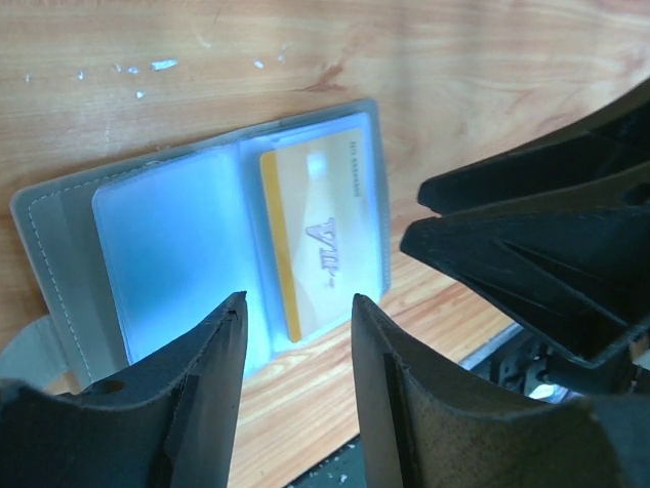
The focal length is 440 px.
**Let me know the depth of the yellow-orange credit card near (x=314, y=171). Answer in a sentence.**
The distance from the camera to the yellow-orange credit card near (x=314, y=171) is 18.2 centimeters.

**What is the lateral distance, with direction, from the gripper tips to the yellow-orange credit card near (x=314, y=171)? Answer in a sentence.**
The lateral offset of the yellow-orange credit card near (x=314, y=171) from the gripper fingertips is 0.6 centimeters to the right.

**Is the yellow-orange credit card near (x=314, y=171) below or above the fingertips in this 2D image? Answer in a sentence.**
The yellow-orange credit card near (x=314, y=171) appears above the fingertips in the 2D image.

